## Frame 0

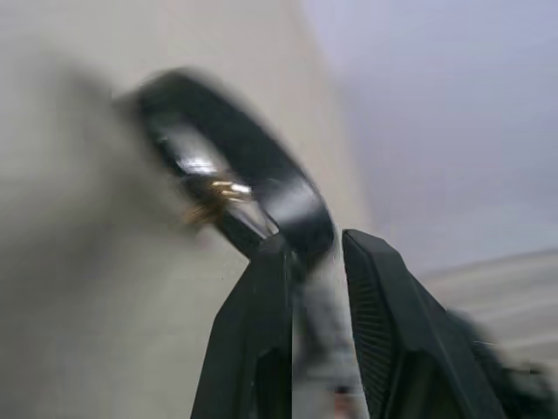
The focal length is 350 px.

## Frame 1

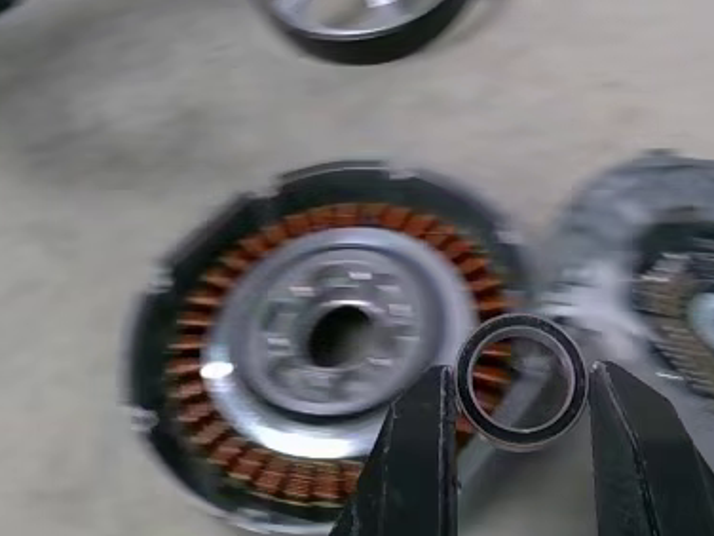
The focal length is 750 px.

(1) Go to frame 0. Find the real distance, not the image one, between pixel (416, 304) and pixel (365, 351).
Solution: 1.7 cm
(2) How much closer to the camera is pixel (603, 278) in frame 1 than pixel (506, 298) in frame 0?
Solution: 80.2 cm
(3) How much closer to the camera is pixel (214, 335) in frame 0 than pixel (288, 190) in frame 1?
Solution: 11.4 cm
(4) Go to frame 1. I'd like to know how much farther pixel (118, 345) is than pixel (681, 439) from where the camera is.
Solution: 12.3 cm
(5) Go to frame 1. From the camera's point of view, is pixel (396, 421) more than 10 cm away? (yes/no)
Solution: No
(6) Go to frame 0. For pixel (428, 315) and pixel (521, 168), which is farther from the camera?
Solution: Pixel (521, 168)
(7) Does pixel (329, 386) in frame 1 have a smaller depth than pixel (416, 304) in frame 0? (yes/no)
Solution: No
